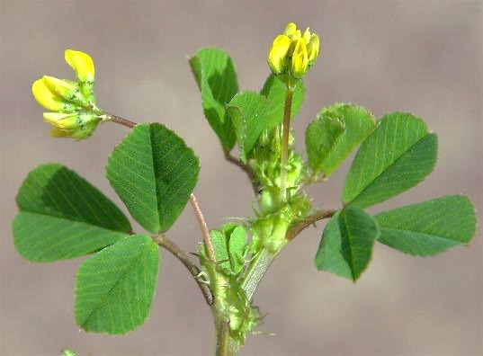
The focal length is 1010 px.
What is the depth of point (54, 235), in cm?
9.7
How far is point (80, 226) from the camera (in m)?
0.10
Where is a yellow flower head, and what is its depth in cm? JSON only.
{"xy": [70, 99], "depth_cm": 9.2}
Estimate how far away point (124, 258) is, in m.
0.09
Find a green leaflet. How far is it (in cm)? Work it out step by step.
Position in the image: (64, 216)
Edges: (20, 209), (130, 227)
Size in pixels = sqrt((130 - 20)^2 + (227 - 209)^2) = 111 px
Real size: about 1.1 cm
Depth = focal length * real size / size in pixels = 1010 * 1.1 / 111 = 10.0 cm
